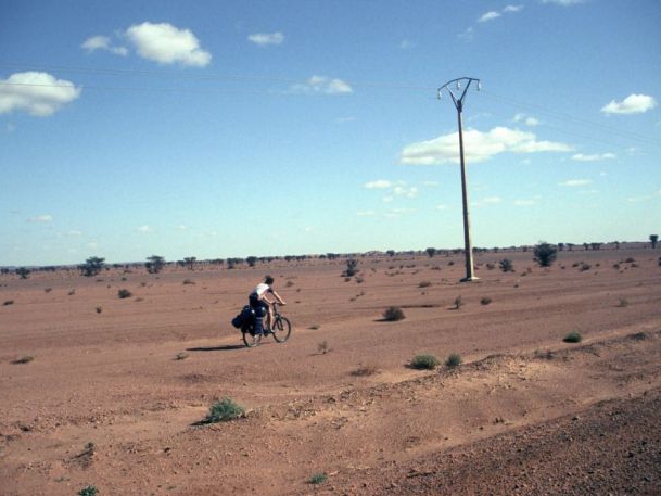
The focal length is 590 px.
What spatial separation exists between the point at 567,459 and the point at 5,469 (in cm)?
799

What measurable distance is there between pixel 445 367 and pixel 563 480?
769cm

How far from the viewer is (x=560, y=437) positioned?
324 inches

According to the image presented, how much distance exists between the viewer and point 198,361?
55.2ft

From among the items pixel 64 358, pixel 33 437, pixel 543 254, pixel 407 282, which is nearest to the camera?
pixel 33 437

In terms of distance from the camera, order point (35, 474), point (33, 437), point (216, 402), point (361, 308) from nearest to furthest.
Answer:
point (35, 474) → point (33, 437) → point (216, 402) → point (361, 308)

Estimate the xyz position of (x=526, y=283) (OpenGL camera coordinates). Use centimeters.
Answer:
(1483, -271, -4454)

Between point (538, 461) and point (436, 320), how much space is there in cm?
1686

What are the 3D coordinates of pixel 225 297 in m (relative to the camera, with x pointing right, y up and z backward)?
(-7.72, -3.67, -43.56)

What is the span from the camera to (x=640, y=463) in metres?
6.94

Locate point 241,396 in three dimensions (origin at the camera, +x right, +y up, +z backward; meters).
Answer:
(-1.89, -3.16, -12.62)

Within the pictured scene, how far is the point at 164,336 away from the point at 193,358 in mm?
5740

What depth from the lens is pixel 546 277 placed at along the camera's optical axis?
52554mm

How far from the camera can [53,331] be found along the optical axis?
84.9 feet

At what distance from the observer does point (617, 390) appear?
11.9 meters

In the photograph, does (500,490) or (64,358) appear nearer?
(500,490)

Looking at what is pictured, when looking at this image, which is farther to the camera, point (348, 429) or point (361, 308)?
point (361, 308)

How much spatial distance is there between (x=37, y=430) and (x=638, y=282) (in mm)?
40550

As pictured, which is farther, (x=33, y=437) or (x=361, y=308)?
(x=361, y=308)

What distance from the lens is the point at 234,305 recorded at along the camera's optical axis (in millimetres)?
36385

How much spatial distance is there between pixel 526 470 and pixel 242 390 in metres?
7.42

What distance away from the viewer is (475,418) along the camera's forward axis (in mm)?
10407

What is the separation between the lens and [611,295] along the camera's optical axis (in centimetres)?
3160
